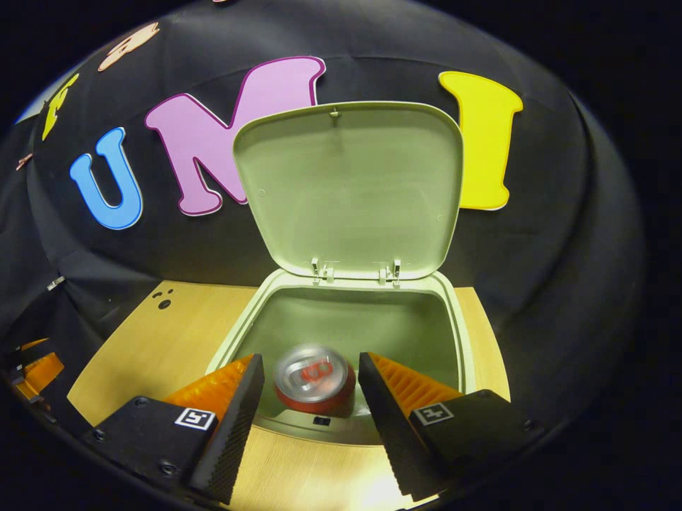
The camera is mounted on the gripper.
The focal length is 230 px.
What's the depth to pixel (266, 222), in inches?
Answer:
About 8.6 inches.
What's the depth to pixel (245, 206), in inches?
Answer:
About 15.6 inches.
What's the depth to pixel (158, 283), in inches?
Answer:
About 27.6 inches.
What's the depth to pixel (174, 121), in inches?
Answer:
About 9.8 inches.
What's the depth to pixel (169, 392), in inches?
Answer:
About 12.0 inches.
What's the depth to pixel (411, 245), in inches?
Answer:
About 8.4 inches.
